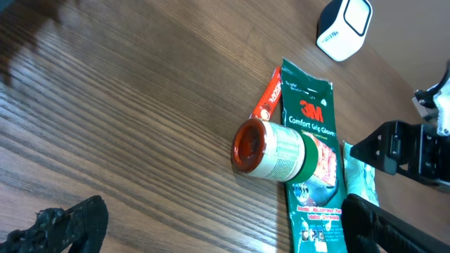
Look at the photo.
Projected onto the approach axis, the distance from the fingertips to the teal packet comes to 179 mm.
